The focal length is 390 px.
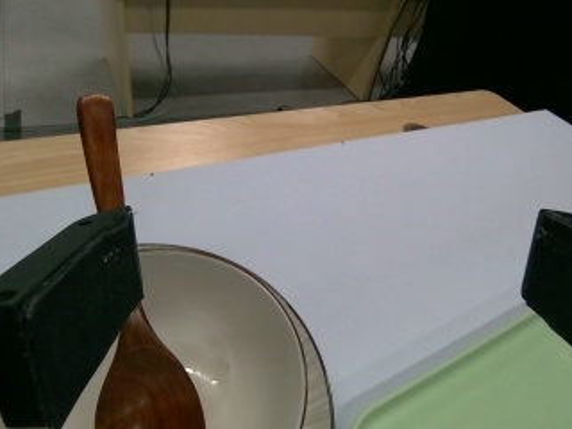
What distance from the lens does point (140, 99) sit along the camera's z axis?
1.58 metres

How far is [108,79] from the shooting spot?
5.283 ft

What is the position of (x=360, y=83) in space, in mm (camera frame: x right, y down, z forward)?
(366, -648, 1907)

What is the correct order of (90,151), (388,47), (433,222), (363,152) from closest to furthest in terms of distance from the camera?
(90,151) < (433,222) < (363,152) < (388,47)

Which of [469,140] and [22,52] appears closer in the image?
[469,140]

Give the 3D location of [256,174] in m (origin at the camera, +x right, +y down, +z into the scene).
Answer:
(-0.026, -0.036, 0.347)

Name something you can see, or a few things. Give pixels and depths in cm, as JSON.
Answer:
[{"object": "bowl", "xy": [243, 340], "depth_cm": 18.4}]

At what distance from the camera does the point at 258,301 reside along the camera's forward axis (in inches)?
7.08

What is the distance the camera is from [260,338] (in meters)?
0.18

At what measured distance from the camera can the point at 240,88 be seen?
1.83 meters

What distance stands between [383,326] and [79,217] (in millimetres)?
227

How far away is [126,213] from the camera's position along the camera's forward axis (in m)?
0.09

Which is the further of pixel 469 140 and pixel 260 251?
pixel 469 140

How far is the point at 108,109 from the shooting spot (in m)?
0.18

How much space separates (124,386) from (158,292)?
0.144 ft

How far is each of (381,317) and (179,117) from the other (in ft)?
4.75

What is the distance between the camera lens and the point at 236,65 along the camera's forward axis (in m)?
1.98

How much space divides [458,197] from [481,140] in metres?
0.14
